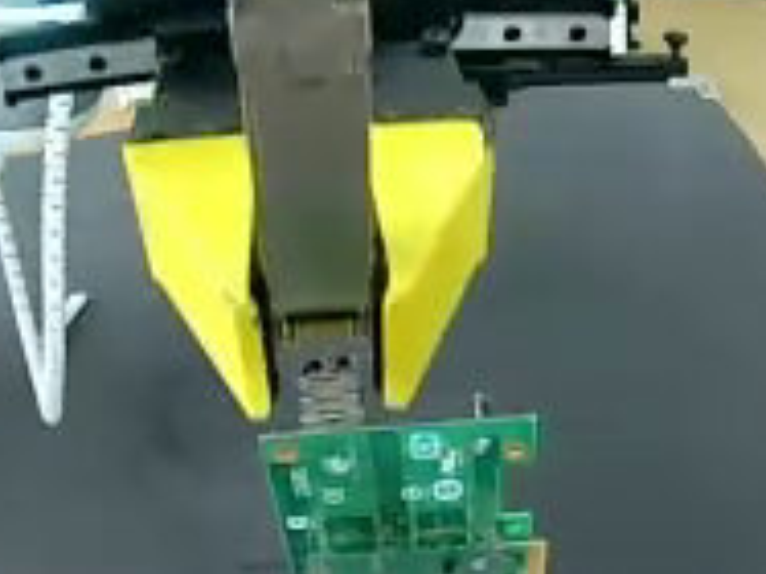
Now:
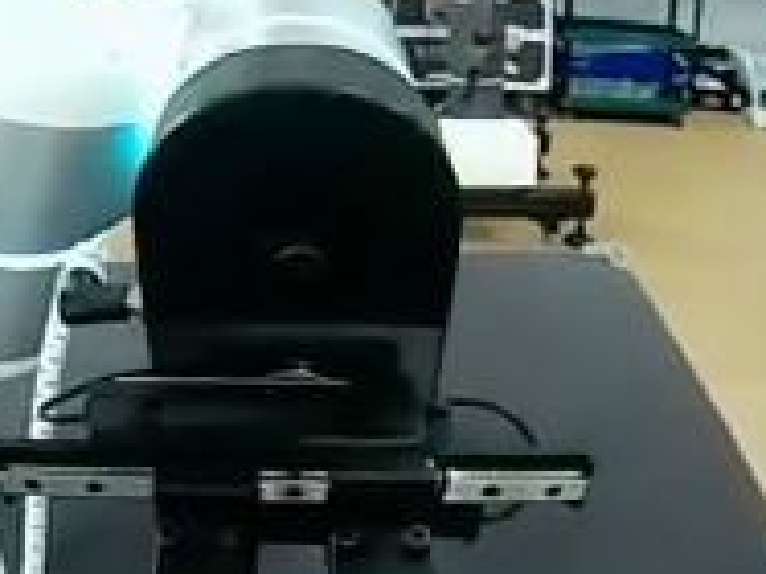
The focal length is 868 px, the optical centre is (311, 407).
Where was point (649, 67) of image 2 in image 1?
out of view
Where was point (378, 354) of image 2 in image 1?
moved
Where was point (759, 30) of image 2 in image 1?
out of view
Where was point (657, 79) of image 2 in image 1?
out of view
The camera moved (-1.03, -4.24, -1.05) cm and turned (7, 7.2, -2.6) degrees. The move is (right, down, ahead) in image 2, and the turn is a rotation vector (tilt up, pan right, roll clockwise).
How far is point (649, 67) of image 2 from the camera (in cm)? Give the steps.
Same point in image 1: out of view, so can't triangulate
Depth by eye ≈ 338.0 cm
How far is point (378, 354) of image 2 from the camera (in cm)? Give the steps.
Same point in image 1: it moved, so can't triangulate
Depth by eye ≈ 19.2 cm
